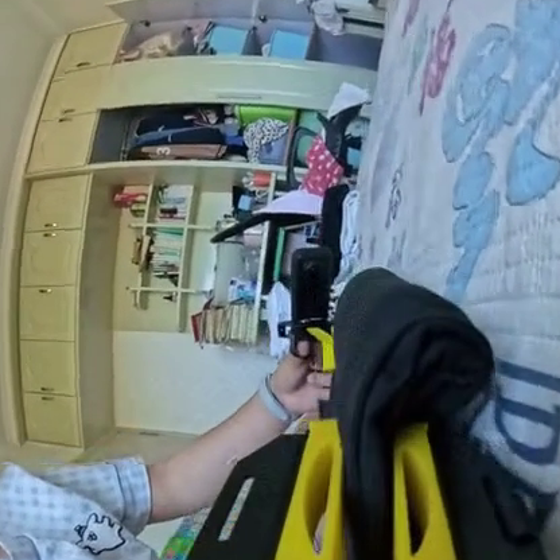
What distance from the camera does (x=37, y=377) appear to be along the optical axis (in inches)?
99.08

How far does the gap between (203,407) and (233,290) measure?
3.012ft

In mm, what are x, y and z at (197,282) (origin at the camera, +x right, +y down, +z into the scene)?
(-611, -5, 2893)

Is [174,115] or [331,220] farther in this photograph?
[174,115]

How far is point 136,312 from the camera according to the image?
2.926 metres

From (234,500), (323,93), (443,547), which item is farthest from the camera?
(323,93)

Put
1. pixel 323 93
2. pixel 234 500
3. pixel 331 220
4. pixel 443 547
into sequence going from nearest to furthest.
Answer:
pixel 443 547 → pixel 234 500 → pixel 331 220 → pixel 323 93

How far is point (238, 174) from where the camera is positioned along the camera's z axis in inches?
100.56

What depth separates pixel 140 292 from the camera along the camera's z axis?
2928mm

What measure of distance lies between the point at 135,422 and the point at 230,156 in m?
2.082

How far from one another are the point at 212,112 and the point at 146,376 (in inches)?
76.35

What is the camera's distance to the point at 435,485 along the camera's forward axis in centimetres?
7.3

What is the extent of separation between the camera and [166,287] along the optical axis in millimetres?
2879

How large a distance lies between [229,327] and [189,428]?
98.4cm

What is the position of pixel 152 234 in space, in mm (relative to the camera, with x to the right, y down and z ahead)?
(-937, -372, 2881)

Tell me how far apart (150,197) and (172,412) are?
1612mm

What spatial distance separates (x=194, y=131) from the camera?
250.1cm

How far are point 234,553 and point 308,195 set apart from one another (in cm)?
140.3

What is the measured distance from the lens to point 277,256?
2.455m

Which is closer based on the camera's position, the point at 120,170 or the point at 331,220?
the point at 331,220

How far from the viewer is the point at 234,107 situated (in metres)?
2.494

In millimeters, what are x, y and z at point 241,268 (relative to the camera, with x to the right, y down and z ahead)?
(-266, -85, 2734)
